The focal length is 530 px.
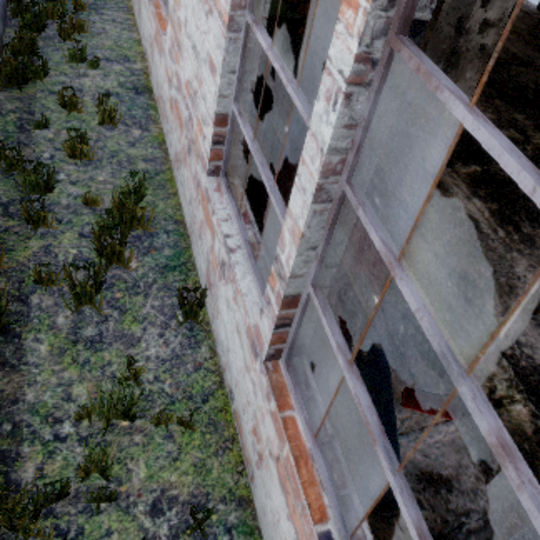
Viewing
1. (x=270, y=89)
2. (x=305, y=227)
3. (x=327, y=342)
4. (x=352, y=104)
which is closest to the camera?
(x=352, y=104)

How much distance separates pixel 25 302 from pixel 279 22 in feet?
14.3

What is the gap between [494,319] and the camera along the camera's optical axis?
226 inches

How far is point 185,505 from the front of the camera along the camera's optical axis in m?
4.20

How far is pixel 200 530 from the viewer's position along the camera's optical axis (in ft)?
13.4

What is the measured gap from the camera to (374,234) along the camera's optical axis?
7.73 feet

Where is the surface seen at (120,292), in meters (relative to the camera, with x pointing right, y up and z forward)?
(-1.36, -0.16, 5.34)

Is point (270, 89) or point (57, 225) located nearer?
point (57, 225)

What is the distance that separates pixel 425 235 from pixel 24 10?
714cm

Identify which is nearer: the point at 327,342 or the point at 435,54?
the point at 327,342

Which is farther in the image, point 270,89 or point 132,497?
point 270,89

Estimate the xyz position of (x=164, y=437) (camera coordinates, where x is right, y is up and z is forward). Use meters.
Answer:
(-0.77, -1.25, 4.50)

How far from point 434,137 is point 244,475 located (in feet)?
15.4

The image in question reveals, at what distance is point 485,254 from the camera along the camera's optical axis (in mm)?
6466

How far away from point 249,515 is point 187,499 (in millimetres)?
460

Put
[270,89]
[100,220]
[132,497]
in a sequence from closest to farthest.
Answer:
[132,497] < [100,220] < [270,89]

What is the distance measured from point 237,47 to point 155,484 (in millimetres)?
3300

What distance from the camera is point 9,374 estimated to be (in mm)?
4654

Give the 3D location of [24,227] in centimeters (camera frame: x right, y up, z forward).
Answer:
(-240, 48, 568)

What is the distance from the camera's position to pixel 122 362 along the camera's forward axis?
15.9 ft

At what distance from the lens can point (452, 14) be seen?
5.73 metres

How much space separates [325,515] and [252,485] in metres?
1.23

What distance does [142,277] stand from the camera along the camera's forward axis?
18.0ft
